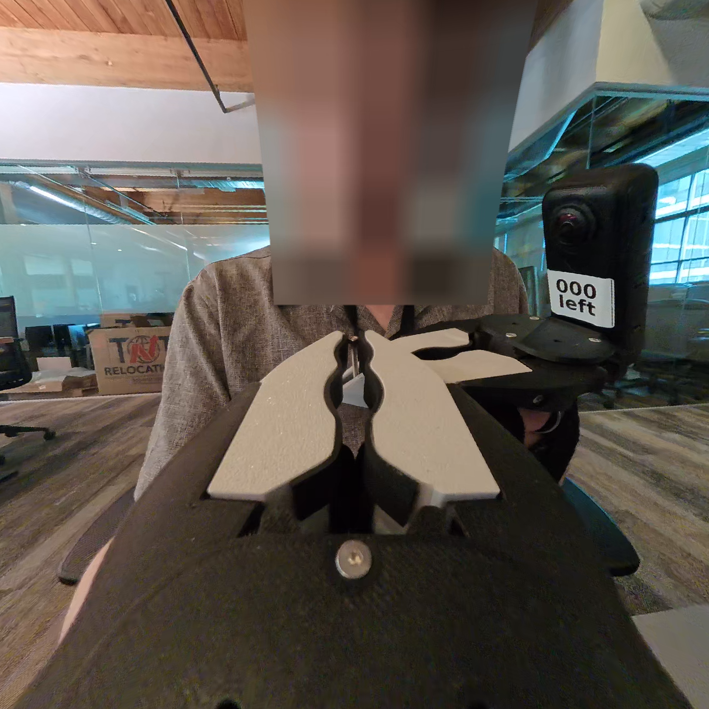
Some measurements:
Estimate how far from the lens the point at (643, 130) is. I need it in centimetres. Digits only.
325.7
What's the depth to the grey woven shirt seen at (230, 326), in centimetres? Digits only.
30.6
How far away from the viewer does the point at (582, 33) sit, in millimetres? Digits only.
2143
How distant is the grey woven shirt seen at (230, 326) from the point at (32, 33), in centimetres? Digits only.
439.6
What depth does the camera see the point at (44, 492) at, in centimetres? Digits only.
164.0
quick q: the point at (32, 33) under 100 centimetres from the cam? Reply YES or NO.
NO
